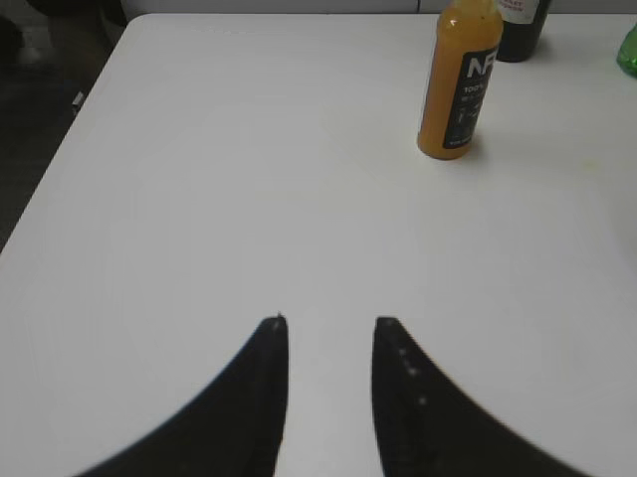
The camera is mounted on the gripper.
The camera is separated from pixel (x=301, y=439) by 28.8 cm.
Between pixel (x=219, y=26) and pixel (x=303, y=148), the one more in the foreground is pixel (x=303, y=148).
The real-world distance between pixel (x=502, y=157) and pixel (x=303, y=148) is approximately 17.7 cm.
Seen from the camera, pixel (x=343, y=341) lies at a depth of 32.6 cm.
Looking through the camera, pixel (x=446, y=349) is about 31.9 cm away.
